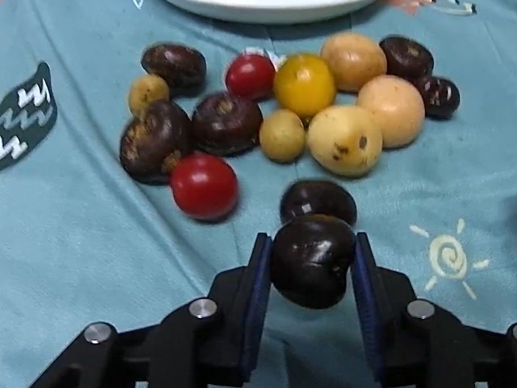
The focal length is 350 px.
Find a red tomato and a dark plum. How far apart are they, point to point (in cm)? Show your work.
Red tomato: pixel (202, 186), depth ≈ 15.8 cm
Dark plum: pixel (311, 269), depth ≈ 10.8 cm
Gap across the image ≈ 5.4 cm
Depth gap = 15.8 - 10.8 = 5.0 cm
Straight-line distance = sqrt(gap across the image^2 + depth gap^2) = sqrt(5.4^2 + 5.0^2) = 7.4 cm
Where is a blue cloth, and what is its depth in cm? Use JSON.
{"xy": [51, 276], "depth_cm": 13.9}
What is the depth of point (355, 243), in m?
0.116
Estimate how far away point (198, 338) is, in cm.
6.9
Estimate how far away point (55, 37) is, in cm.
25.2
